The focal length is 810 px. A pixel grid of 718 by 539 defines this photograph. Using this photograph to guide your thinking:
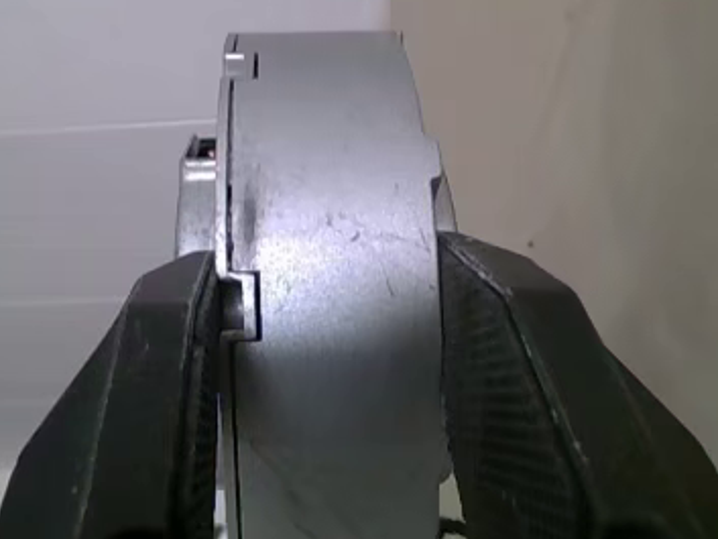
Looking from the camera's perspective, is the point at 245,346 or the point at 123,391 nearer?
the point at 123,391

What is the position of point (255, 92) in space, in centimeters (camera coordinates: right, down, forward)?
(-1.4, -2.4, 10.5)

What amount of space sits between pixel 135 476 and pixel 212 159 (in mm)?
53

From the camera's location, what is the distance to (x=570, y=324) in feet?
0.252

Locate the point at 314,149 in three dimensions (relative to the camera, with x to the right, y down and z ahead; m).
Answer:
(-0.006, -0.015, 0.100)

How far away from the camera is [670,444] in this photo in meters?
0.069

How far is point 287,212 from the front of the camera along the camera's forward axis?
0.095 metres

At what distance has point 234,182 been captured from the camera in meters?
0.096

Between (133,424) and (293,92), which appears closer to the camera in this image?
(133,424)

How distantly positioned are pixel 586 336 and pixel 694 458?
13 millimetres

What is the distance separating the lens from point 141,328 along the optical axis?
0.074 m

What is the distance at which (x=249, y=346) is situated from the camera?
9.2 cm

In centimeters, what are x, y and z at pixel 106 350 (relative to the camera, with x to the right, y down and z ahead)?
(-2.3, 0.8, 7.2)

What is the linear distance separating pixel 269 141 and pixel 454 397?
3.8 cm

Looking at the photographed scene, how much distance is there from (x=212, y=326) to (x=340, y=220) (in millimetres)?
22

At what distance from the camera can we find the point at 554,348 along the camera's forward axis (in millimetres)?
74

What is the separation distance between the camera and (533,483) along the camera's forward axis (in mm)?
72

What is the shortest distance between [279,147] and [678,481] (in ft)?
0.187

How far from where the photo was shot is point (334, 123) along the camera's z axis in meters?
0.103

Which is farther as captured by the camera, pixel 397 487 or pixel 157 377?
pixel 397 487
